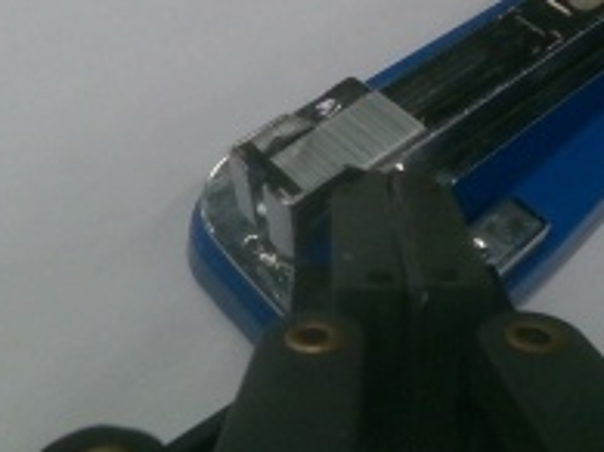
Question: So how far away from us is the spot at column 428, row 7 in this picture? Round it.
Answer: Looking through the camera, the spot at column 428, row 7 is about 7 inches away.

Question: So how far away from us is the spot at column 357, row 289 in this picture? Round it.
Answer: Looking through the camera, the spot at column 357, row 289 is about 3 inches away.

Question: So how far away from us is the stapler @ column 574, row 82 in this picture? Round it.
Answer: Looking through the camera, the stapler @ column 574, row 82 is about 5 inches away.

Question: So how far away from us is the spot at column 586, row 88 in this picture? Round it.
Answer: Looking through the camera, the spot at column 586, row 88 is about 5 inches away.

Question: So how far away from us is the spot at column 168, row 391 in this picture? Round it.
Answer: Looking through the camera, the spot at column 168, row 391 is about 5 inches away.

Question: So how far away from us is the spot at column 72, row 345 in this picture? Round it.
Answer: Looking through the camera, the spot at column 72, row 345 is about 5 inches away.

